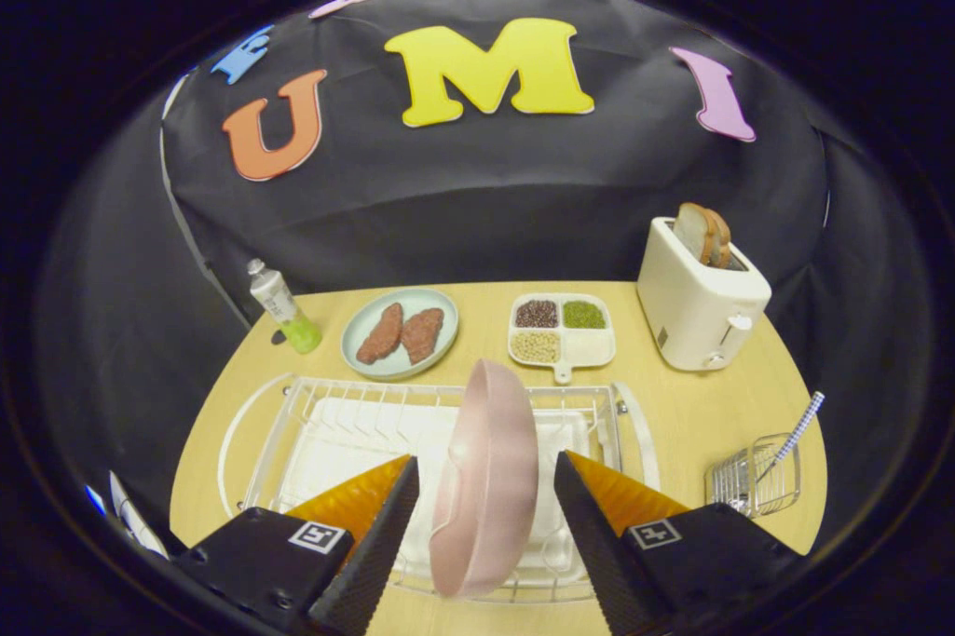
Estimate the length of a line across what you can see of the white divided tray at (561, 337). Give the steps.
Physical size: about 16.8 cm
Edges: (507, 338), (615, 338)
Size in pixels = 615 - 507 = 108 px
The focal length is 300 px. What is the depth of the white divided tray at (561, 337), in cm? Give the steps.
Depth = focal length * physical size / size in pixels = 300 * 16.8 / 108 = 46.7 cm
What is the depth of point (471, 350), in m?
0.46
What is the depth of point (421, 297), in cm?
54.6
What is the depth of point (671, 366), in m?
0.39
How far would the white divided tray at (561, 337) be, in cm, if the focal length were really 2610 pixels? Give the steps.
Depth = focal length * physical size / size in pixels = 2610 * 16.8 / 108 = 406.0 cm
